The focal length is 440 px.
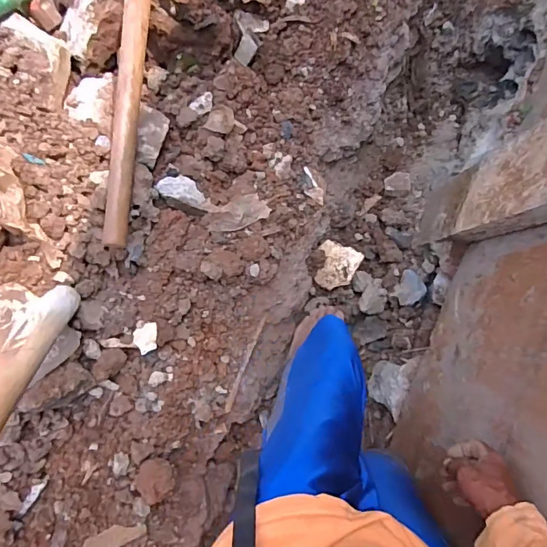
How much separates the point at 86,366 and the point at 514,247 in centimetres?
87.0

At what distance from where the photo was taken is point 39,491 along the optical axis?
84.9 centimetres

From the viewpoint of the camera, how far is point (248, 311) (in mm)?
1058

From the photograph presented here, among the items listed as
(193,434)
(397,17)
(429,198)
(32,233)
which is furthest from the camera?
(429,198)

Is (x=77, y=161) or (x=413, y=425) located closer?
(x=77, y=161)

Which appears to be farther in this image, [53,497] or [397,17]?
[397,17]

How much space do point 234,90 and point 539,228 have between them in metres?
0.687

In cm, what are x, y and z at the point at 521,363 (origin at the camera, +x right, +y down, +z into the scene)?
(38.1, 13.9, 67.6)

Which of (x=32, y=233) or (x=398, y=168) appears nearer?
(x=32, y=233)

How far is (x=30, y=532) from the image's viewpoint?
0.839m

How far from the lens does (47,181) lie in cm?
76.1

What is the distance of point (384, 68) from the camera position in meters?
1.158

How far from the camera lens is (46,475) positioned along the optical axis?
85.7 cm

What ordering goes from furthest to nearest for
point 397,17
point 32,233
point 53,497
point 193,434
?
point 397,17 → point 193,434 → point 53,497 → point 32,233

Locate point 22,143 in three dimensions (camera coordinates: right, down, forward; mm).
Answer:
(-433, -223, 758)

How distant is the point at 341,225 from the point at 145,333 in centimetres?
60.4

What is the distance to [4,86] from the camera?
742mm

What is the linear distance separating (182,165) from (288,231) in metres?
0.282

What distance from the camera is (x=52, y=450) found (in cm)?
86.2

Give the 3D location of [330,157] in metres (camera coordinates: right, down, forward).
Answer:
(0.150, -0.305, 1.155)

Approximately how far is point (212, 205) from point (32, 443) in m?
0.588

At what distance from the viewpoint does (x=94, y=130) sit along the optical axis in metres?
0.835

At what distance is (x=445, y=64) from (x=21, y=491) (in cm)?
155.9
